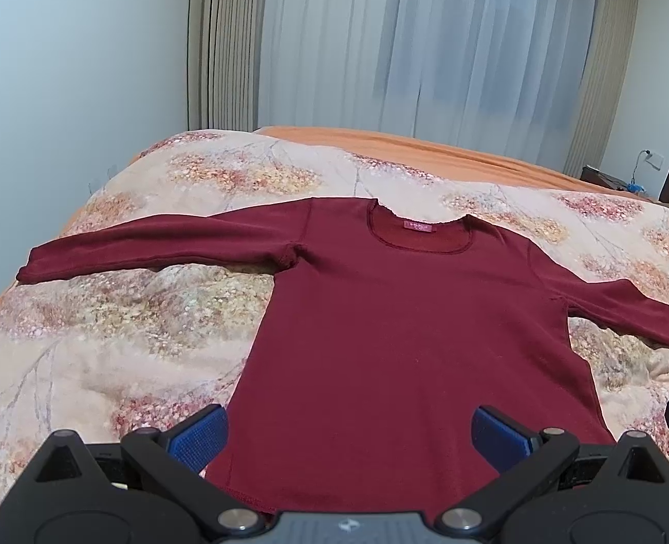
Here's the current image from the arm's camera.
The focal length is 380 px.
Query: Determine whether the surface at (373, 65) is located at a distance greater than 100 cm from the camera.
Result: Yep.
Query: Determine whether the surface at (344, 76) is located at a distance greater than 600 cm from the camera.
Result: Nope.
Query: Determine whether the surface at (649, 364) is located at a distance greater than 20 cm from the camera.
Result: Yep.
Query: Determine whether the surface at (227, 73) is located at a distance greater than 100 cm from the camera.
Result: Yep.
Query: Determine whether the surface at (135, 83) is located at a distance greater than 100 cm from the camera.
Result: Yep.
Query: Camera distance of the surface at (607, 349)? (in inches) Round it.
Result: 17 in.
